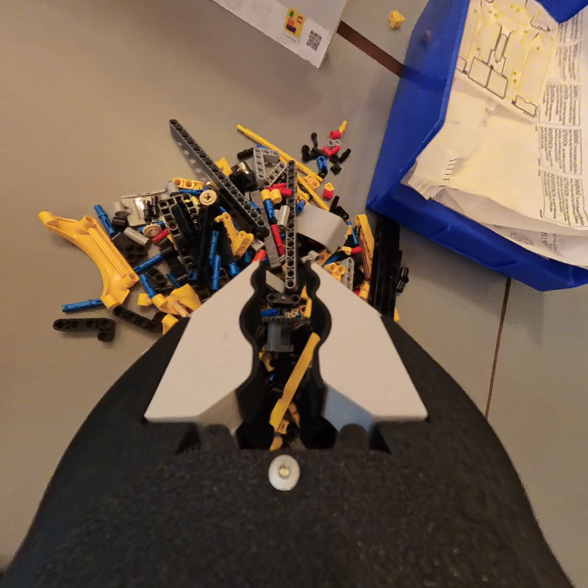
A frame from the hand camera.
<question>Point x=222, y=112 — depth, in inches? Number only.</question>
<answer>8.9</answer>
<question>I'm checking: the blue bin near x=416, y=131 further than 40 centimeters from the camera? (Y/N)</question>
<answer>N</answer>
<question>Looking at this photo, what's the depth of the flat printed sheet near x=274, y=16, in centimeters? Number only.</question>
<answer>24.1</answer>
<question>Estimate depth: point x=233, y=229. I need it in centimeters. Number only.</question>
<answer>18.5</answer>
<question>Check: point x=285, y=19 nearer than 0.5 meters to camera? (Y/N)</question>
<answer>Y</answer>
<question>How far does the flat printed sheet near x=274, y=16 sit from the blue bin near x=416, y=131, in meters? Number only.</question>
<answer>0.187</answer>
